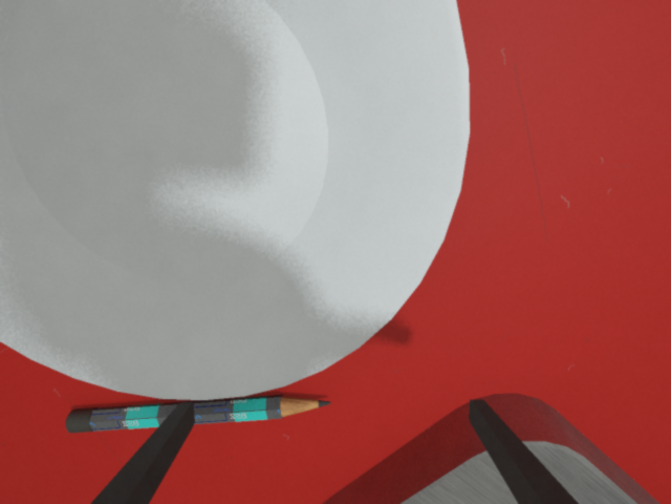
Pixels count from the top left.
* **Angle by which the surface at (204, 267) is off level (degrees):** 0 deg
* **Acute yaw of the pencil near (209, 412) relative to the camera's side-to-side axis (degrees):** 6 deg
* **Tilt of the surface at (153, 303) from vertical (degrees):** 68 deg
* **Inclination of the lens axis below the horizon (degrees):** 66 deg
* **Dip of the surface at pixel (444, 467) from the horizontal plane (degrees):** 89 deg
